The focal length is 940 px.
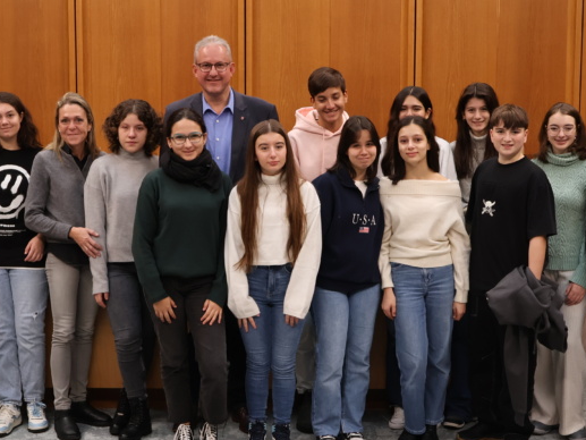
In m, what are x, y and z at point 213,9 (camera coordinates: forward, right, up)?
(6.60, -0.55, 1.45)

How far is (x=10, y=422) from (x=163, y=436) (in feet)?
2.28

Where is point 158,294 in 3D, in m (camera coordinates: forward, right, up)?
(3.78, -0.54, -0.30)

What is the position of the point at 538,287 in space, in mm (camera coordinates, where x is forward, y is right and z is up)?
(3802, 993, -273)

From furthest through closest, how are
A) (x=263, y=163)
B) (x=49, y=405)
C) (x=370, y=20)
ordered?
(x=370, y=20) > (x=49, y=405) > (x=263, y=163)

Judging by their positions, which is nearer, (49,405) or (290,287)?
(290,287)

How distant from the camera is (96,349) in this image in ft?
14.6

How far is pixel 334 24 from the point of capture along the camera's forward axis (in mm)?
6624

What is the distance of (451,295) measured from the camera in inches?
155

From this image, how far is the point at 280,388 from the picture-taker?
390 cm

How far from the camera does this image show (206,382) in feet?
12.7

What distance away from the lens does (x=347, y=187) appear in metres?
3.88

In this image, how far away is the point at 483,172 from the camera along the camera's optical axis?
397cm

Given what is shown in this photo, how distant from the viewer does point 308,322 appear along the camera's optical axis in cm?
407

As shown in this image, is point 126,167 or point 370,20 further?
point 370,20

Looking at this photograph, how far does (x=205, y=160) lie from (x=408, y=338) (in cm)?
112

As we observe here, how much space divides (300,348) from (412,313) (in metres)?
0.59

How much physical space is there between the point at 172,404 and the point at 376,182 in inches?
49.9

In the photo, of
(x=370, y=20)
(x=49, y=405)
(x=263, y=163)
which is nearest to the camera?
(x=263, y=163)

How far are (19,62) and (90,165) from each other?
110 inches

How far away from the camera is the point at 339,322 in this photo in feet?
12.8

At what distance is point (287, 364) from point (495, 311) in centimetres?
88

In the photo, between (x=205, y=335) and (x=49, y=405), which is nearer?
(x=205, y=335)
